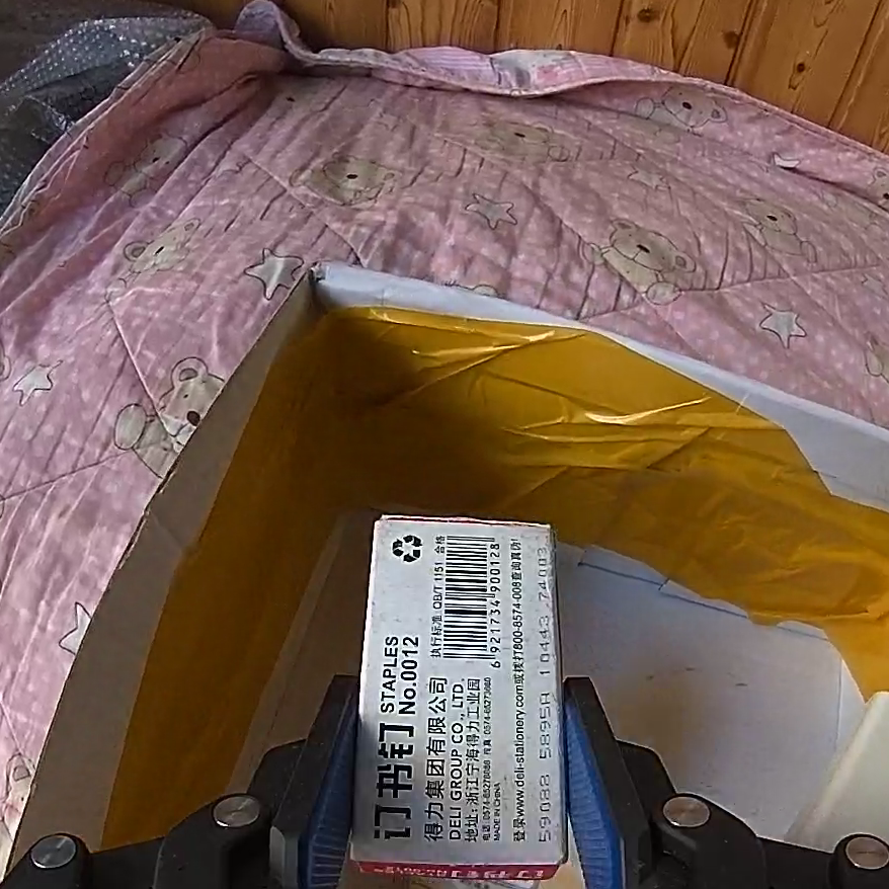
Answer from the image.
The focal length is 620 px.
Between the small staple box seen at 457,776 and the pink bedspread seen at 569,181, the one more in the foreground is the small staple box.
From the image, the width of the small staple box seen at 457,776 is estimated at 4 cm.
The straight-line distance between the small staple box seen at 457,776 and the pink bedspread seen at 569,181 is 36 cm.
